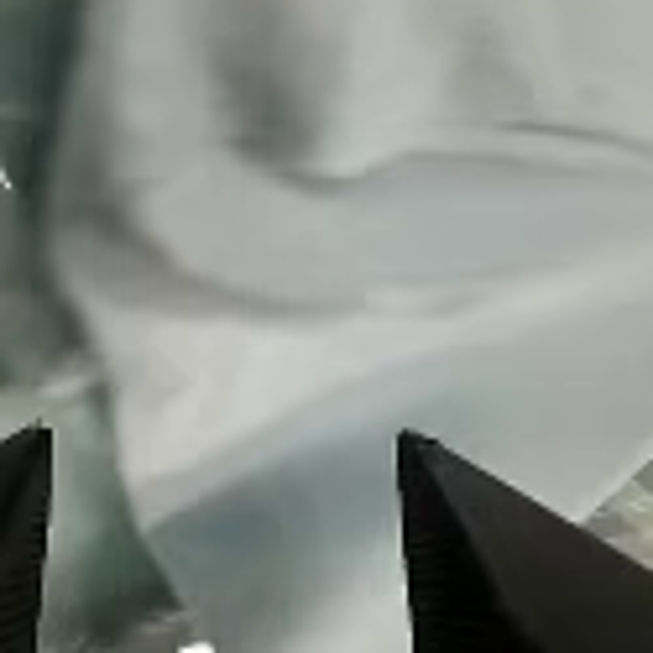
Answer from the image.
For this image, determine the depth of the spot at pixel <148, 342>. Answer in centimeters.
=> roughly 18.3 cm
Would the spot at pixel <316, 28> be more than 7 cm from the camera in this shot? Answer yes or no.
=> yes
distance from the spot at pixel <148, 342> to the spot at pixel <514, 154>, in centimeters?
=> roughly 7.0 cm
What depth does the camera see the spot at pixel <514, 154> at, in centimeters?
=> roughly 21.0 cm
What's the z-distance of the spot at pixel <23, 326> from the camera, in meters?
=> roughly 0.163 m
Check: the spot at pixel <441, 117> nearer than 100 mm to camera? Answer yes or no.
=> no
